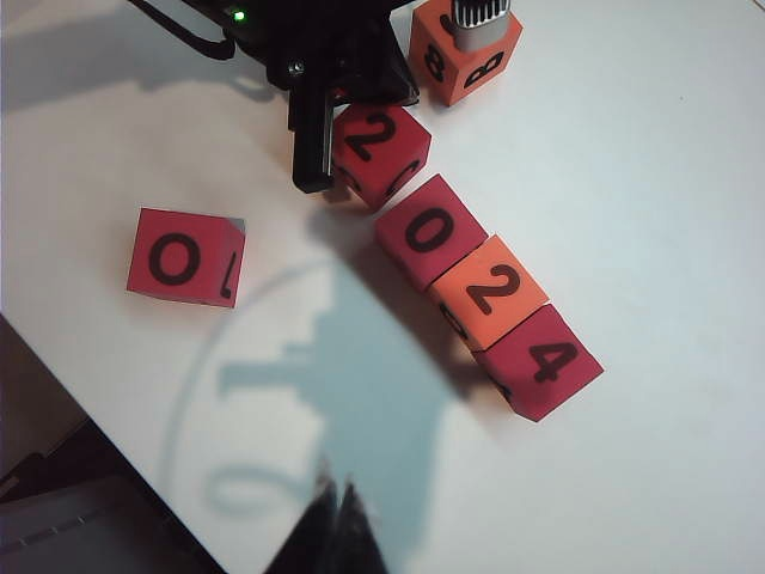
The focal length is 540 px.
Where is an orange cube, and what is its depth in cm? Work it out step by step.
Location: (487, 293)
Edge pixels: (451, 322), (523, 266)
Span in pixels = sqrt((523 - 451)^2 + (322 - 266)^2) = 91 px
Actual span: about 5.4 cm
Depth = focal length * actual span / span in pixels = 540 * 5.4 / 91 = 32.0 cm
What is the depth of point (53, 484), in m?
0.932
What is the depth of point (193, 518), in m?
0.352
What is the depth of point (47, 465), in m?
0.938
